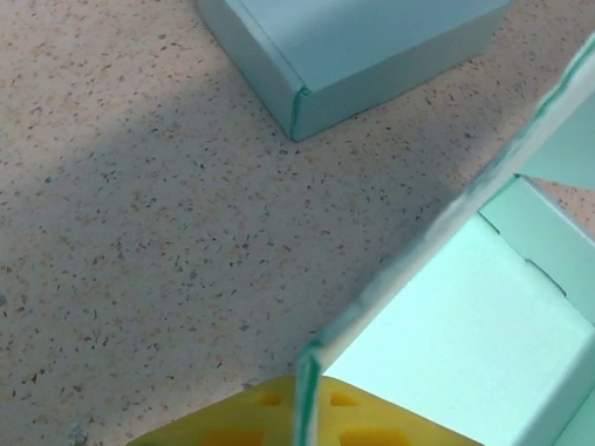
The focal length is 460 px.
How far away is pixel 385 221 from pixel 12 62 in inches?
8.88

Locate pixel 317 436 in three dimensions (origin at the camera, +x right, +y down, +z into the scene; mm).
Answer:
(3, 31, 66)

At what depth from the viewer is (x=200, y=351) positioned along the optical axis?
206 mm

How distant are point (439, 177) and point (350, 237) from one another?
0.216ft

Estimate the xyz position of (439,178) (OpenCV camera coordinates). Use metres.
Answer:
(0.080, -0.025, 0.258)

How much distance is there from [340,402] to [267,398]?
0.042 ft

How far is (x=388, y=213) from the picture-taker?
245mm

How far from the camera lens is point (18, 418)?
7.34 inches

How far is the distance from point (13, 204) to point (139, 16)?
0.447 feet

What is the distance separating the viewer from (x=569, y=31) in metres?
0.320

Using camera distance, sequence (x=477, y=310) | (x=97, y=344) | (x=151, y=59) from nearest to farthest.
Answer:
(x=97, y=344)
(x=477, y=310)
(x=151, y=59)

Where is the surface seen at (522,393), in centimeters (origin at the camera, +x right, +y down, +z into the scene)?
(10.5, 7.9, 20.8)

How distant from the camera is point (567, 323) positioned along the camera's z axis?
0.224m

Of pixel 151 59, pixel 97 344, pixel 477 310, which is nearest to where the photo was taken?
pixel 97 344

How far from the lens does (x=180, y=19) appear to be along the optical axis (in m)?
0.282

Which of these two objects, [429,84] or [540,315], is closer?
[540,315]

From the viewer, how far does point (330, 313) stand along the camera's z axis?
220mm

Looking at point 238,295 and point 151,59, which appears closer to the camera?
point 238,295

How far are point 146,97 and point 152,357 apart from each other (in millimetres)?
143

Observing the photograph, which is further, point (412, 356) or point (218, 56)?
point (218, 56)

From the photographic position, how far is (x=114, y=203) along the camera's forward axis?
9.03 inches

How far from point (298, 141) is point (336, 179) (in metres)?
0.031

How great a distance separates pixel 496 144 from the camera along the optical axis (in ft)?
0.895
